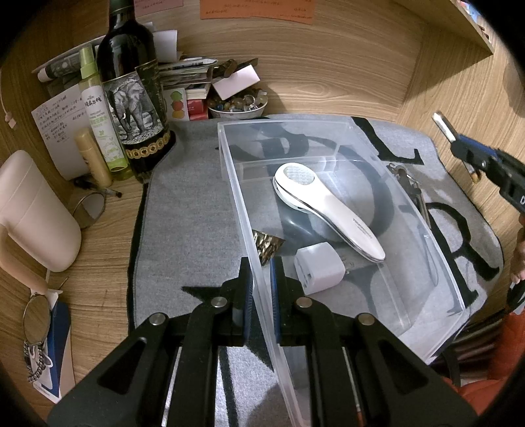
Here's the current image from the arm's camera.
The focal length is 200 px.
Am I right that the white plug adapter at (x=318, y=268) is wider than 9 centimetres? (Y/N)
N.
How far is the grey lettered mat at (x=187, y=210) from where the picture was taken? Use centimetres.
It's about 22.0 centimetres away.
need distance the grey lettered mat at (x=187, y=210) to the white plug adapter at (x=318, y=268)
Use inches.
About 6.1 inches, straight-line.
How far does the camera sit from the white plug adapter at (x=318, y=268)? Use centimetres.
Roughly 15.0 centimetres from the viewpoint.
